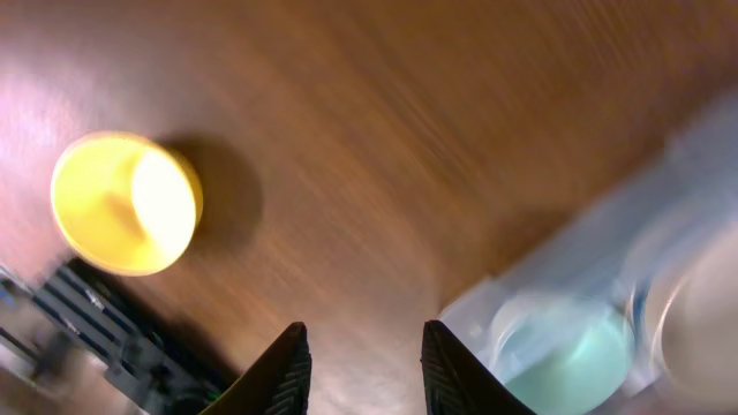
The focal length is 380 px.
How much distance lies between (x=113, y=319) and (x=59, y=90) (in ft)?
0.72

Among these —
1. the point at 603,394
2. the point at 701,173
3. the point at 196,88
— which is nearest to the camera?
the point at 196,88

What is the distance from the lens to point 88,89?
1.087 ft

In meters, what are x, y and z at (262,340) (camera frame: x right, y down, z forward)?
(-0.113, 0.140, 0.395)

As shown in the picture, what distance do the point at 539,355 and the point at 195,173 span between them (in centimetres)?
40.0

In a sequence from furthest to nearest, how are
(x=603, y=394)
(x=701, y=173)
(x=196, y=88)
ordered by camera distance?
(x=603, y=394), (x=701, y=173), (x=196, y=88)

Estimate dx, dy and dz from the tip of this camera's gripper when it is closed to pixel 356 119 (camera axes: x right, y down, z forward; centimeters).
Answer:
(-1.1, -11.5, 24.5)

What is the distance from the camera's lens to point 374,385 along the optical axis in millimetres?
410

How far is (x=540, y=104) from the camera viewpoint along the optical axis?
0.34 metres

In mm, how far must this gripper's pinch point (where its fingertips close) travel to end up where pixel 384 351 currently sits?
327

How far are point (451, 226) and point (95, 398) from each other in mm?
427

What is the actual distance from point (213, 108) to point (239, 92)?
0.03 meters

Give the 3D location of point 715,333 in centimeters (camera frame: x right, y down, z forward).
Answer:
(36.5, 13.2, 39.1)

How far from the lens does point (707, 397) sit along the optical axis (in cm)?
41.1

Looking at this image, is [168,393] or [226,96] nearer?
[226,96]

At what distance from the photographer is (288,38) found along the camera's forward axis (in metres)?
0.32

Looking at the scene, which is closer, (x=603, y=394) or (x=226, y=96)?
(x=226, y=96)

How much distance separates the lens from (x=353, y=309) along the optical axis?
0.39 m

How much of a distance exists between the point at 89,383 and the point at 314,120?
0.37 meters

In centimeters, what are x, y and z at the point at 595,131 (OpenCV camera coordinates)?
(21.0, -7.1, 34.5)

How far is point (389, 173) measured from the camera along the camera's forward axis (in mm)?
353

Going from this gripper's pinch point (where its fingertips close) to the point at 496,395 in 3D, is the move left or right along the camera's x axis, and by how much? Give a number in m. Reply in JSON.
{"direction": "right", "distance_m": 0.021}

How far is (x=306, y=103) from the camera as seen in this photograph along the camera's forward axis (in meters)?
0.34

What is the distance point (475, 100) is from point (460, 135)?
3.3 centimetres

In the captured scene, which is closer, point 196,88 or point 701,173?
point 196,88

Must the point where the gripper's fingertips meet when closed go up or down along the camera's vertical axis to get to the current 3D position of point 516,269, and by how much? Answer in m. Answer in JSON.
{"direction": "down", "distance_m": 0.028}

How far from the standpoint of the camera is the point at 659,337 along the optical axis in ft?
1.29
